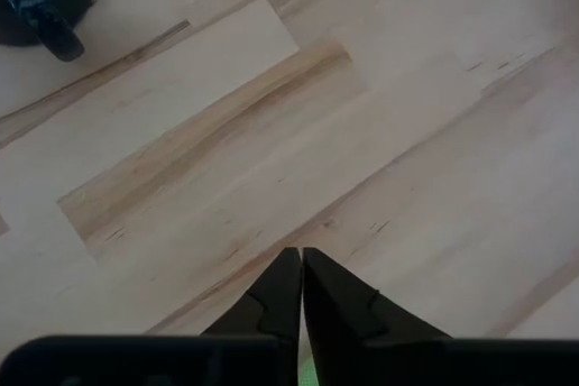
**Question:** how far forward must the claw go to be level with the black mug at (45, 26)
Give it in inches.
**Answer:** 3.2 inches from the fingertips.

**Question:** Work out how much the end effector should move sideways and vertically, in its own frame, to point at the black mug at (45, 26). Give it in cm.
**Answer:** You'd move 11.0 centimeters left and 7.5 centimeters up.

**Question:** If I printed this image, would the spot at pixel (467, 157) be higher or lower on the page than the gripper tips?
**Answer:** The spot at pixel (467, 157) is higher in the image.

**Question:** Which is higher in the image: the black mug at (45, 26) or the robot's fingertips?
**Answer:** The black mug at (45, 26) is higher in the image.

